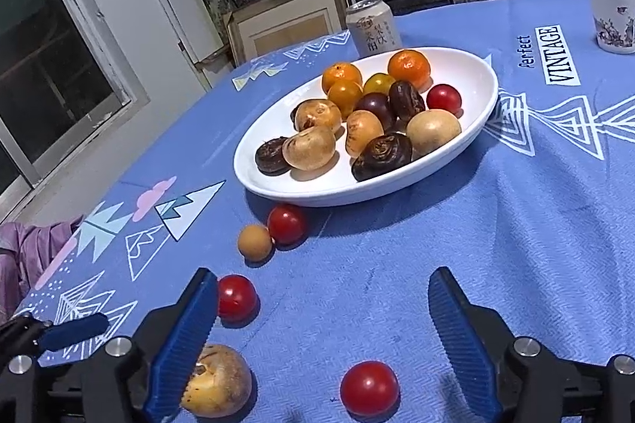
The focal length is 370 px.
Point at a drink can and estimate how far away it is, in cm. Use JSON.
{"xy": [374, 26], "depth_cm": 46.2}
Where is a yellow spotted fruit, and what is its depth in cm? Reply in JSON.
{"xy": [218, 381], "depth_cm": 16.8}
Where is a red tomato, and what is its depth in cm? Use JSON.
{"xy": [369, 388], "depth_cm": 14.6}
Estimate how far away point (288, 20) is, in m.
1.485
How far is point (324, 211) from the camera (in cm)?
29.5
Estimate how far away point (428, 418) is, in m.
0.141
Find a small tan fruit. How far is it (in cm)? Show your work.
Location: (254, 242)
Edges: (246, 225), (264, 262)
Size in the image = sqrt((264 - 246)**2 + (262 - 225)**2) = 41 px
Physical size ~ 3.2 cm
Depth = focal length * physical size / size in the image = 370 * 3.2 / 41 = 28.9 cm
